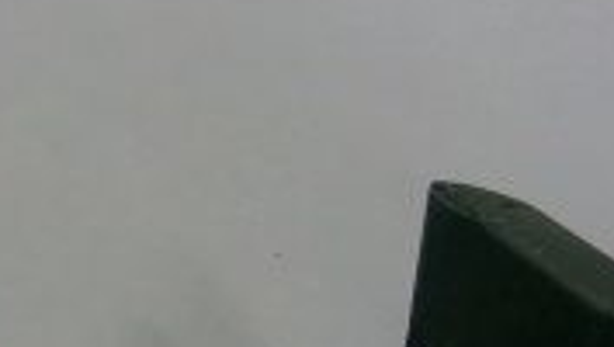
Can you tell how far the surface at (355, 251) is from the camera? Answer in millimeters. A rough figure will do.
182
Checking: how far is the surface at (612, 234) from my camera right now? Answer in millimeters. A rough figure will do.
195
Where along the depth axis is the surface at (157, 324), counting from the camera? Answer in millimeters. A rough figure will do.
163
